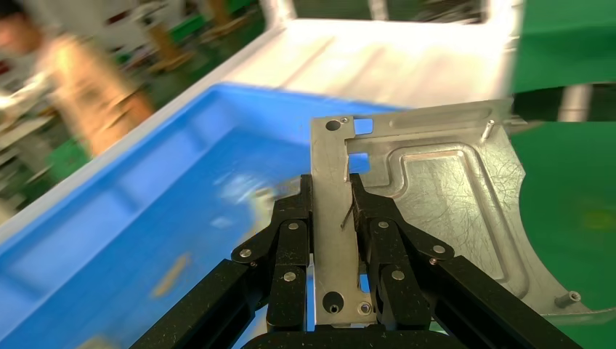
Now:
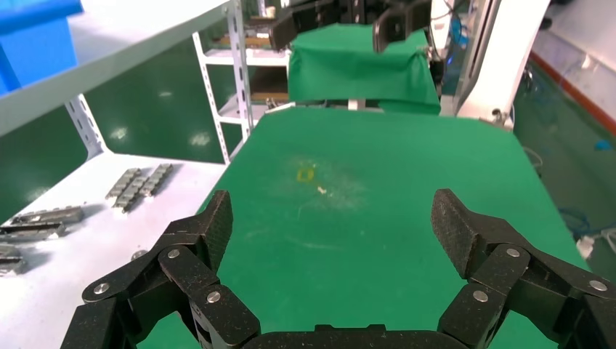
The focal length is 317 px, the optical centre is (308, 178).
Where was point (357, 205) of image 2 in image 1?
out of view
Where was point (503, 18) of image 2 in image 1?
out of view
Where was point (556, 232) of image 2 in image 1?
out of view
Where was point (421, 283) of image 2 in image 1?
out of view
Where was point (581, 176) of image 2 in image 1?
out of view
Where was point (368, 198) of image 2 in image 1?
out of view
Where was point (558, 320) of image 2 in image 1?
on the gripper
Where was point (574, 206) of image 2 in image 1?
out of view
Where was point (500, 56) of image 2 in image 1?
out of view
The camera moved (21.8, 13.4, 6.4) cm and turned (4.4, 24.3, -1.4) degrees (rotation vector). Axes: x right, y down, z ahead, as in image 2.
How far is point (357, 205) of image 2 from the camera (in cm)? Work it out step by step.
Match in image 1: out of view, so can't triangulate
Depth by eye: about 56.6 cm
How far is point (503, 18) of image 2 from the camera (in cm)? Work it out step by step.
Match in image 1: out of view, so can't triangulate
Depth by eye: about 164.0 cm
